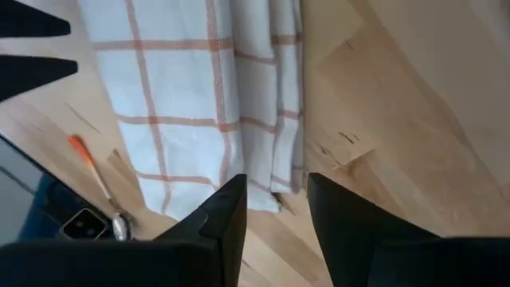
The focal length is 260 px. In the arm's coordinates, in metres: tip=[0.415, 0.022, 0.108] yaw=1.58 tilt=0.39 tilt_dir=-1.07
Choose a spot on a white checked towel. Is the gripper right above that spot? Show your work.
White checked towel: pixel (199, 57)
Going straight down, the gripper lands at: (316, 98)
Error right in the picture ~ -0.070 m
Error up in the picture ~ 0.036 m
Picture right, in the arm's axes = (cos(yaw), sin(yaw)) = (cos(1.58), sin(1.58)) = (-0.009, 1.000)
Picture up, in the arm's axes = (-sin(yaw), cos(yaw)) = (-1.000, -0.009)
Move = error right * picture right + error up * picture up = -0.070 * (-0.009, 1.000) + 0.036 * (-1.000, -0.009) = (-0.035, -0.070) m
Target = tip + move = (0.415, 0.022) + (-0.035, -0.070) = (0.380, -0.048) m
Distance to move = sqrt((-0.035)**2 + (-0.070)**2) = 0.078 m
Lined up (within 0.02 m)? 0.078 >= 0.02, so no
